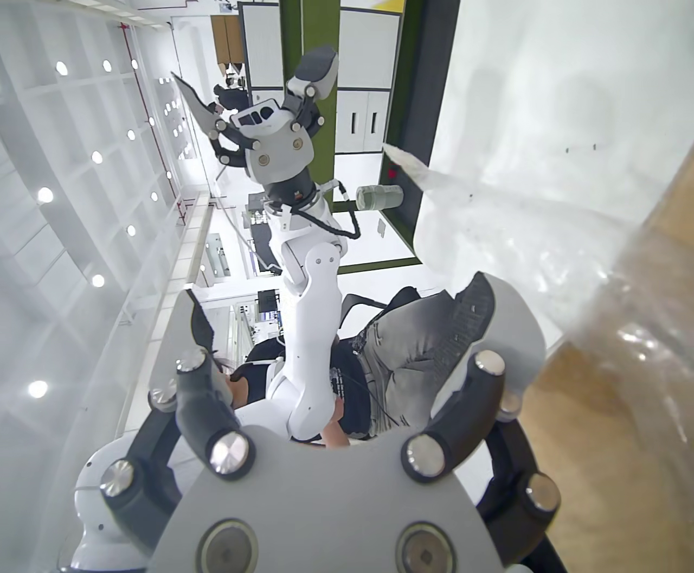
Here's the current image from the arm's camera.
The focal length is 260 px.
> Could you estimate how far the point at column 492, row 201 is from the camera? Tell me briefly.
That's 0.282 m.
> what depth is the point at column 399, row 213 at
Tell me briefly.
0.857 m, roughly.
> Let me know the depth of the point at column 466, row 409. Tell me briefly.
0.061 m from the camera.
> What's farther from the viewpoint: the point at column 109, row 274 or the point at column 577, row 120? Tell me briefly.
The point at column 109, row 274 sits farther back.
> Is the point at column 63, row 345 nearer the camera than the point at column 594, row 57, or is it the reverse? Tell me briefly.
That would be the point at column 594, row 57.
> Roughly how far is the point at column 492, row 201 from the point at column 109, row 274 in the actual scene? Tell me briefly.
~5.517 m
